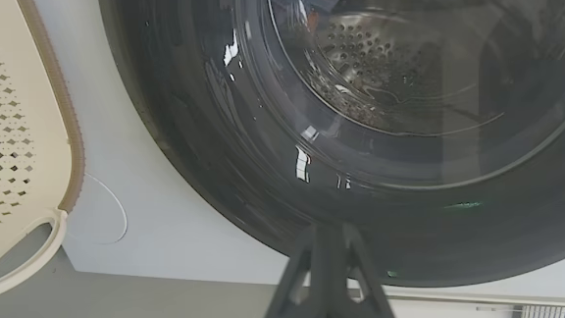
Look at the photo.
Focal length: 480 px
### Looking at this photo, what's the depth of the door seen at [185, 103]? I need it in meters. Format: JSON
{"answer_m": 0.394}

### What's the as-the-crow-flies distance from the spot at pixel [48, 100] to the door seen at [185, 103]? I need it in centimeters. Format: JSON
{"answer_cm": 14.3}

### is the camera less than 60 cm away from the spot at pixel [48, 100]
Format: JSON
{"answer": true}

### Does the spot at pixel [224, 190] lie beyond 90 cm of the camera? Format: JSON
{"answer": false}

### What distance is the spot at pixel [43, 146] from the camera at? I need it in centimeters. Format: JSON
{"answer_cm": 46.2}

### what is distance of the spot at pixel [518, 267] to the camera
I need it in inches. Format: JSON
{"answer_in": 15.4}

